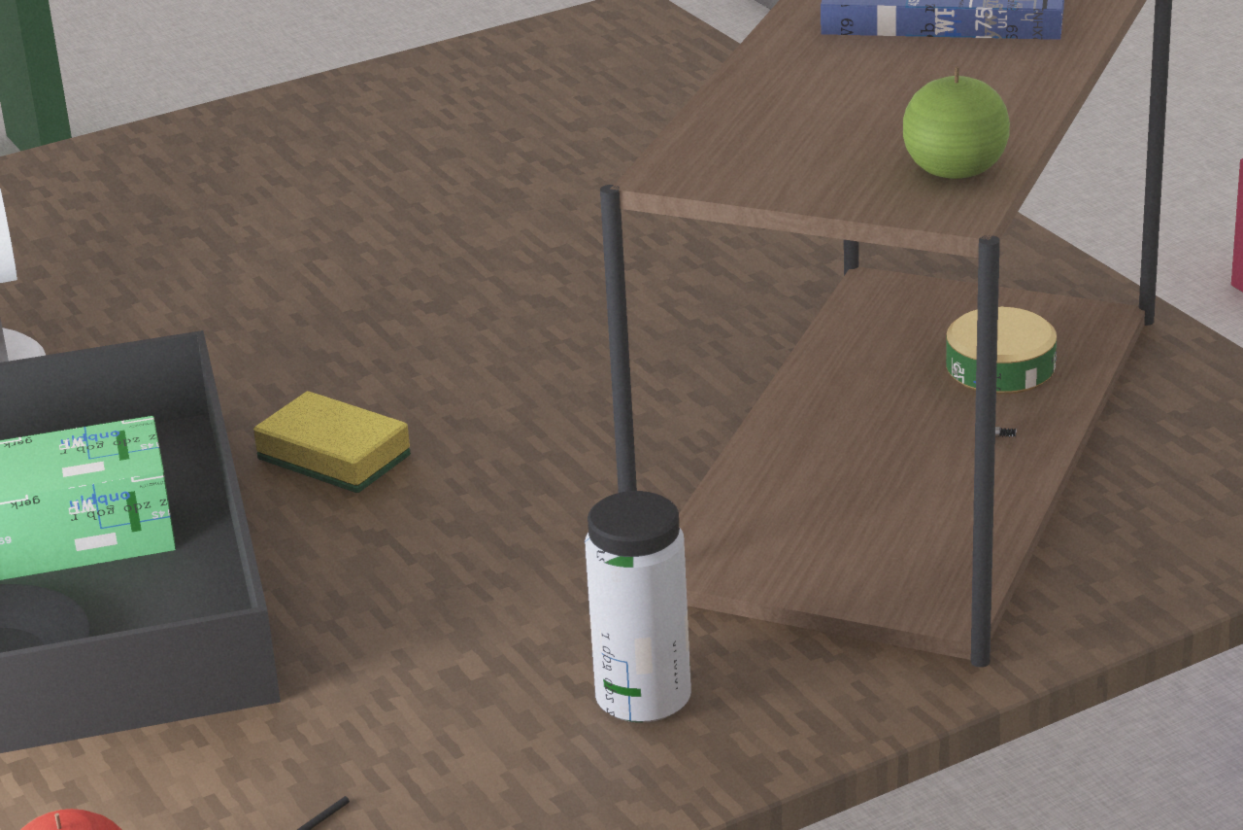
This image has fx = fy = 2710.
distance camera to the jar at (x=638, y=606) (feet): 5.7
depth to the point at (x=155, y=647) (feet): 5.8
distance from camera to the can at (x=1016, y=350) (feet): 6.8
the sponge at (x=332, y=441) range from camera (feet): 6.7
distance to the point at (x=553, y=206) minus distance to the point at (x=992, y=246) (feet): 2.6
the point at (x=441, y=266) depth from viewpoint (feet): 7.7
